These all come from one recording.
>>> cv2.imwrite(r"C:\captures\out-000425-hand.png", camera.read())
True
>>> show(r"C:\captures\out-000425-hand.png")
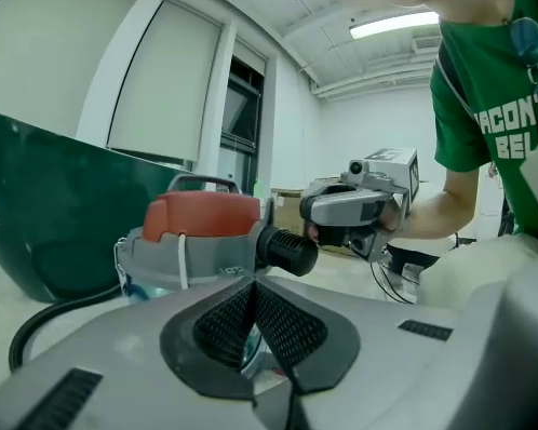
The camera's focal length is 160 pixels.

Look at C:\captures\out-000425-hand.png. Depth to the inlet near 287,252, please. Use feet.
0.6

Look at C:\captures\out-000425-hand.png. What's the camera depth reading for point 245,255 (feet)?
0.7

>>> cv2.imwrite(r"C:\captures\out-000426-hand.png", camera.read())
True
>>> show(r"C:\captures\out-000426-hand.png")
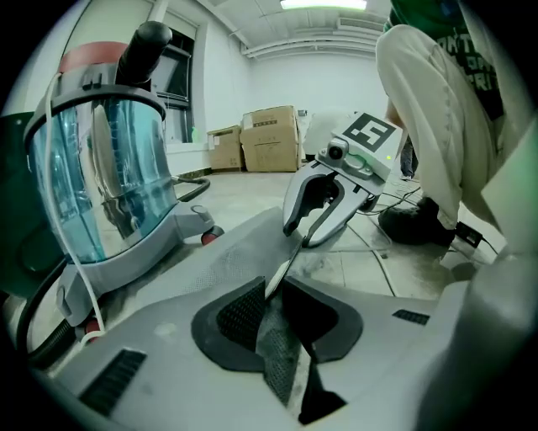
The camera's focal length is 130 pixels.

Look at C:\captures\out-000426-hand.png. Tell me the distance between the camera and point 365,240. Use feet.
0.8

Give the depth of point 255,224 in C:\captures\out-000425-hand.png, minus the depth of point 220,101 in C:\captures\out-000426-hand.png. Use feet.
-3.9

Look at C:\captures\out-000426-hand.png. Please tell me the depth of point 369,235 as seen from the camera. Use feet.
0.9

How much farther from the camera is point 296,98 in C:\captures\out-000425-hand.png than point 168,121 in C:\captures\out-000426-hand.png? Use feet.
3.2

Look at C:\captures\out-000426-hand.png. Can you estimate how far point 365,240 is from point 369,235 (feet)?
0.1

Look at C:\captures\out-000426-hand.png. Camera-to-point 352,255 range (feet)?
0.7

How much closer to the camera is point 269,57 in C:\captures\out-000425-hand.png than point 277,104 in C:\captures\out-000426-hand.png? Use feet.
1.1

